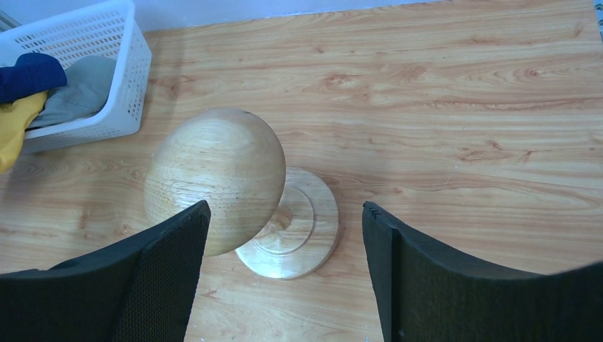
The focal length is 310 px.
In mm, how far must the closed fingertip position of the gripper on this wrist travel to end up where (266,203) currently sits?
73

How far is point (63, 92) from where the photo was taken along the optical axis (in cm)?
51.4

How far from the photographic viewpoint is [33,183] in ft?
1.931

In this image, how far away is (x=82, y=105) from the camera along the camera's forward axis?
0.530m

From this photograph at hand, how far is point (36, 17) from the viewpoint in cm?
67.3

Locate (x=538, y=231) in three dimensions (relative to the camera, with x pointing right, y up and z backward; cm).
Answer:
(28.2, -7.4, -35.5)

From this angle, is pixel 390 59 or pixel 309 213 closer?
pixel 309 213

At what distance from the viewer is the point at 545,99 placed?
0.407m

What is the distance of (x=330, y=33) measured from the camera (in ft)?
1.766

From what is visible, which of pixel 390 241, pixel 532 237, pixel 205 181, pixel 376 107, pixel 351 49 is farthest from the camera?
pixel 351 49

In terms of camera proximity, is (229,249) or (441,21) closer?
(229,249)

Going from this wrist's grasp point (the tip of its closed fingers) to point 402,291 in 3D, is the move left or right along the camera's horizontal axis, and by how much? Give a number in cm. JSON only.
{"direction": "right", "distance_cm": 3.7}

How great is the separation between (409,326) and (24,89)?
61.9cm

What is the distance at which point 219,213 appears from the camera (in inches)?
8.40

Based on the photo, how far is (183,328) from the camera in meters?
0.116

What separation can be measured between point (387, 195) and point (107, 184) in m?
0.481

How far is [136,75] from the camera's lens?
1.799 feet

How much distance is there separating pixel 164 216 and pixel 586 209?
1.481 ft

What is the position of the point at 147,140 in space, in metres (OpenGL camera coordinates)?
(-0.276, 0.053, -0.555)

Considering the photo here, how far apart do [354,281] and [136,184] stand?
394 mm

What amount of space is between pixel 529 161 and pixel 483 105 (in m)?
0.096

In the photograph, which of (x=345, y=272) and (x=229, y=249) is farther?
(x=345, y=272)

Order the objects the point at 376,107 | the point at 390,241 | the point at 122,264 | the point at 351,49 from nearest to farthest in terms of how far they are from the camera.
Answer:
the point at 122,264 → the point at 390,241 → the point at 376,107 → the point at 351,49

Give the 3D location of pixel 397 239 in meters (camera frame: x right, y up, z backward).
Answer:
(0.032, -0.023, -0.098)

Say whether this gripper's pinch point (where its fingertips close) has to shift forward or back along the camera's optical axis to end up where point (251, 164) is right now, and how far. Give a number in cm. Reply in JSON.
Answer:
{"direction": "forward", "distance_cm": 7.2}

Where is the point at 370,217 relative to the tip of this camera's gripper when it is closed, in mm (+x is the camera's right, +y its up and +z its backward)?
(37, -1, 17)

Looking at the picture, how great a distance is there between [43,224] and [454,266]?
0.690 m
